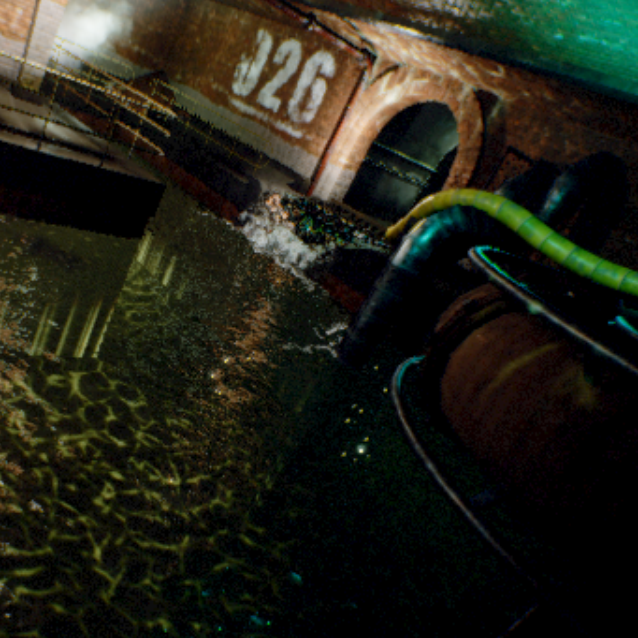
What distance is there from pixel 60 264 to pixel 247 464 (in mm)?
6221

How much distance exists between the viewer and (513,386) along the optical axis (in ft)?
11.3

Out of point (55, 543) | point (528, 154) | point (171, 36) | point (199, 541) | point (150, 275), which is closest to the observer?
point (55, 543)

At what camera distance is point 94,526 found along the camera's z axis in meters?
10.1

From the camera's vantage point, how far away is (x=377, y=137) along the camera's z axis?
63.7ft

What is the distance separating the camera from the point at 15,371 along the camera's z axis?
37.6ft

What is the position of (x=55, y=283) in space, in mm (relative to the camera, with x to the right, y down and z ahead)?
(-5316, -711, 11365)

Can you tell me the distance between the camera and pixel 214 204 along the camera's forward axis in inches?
709

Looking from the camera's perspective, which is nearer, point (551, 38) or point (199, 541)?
point (551, 38)

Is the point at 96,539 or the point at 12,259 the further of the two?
the point at 12,259

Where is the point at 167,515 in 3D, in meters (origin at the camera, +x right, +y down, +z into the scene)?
(-3.00, 3.90, 11.33)

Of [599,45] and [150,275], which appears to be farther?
[150,275]

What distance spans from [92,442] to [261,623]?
8109mm

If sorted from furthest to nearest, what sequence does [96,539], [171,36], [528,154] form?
[171,36]
[528,154]
[96,539]

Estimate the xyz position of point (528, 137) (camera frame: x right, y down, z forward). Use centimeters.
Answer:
(461, -409, 1495)

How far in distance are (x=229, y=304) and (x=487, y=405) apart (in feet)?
46.9

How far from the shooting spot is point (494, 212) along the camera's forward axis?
11.6m

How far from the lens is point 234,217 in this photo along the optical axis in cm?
1743

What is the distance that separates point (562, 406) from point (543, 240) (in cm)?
858

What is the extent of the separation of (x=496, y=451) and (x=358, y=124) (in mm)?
15701

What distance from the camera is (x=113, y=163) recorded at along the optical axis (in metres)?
11.6

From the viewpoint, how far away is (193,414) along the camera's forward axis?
1465cm

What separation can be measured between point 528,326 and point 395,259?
6933 mm
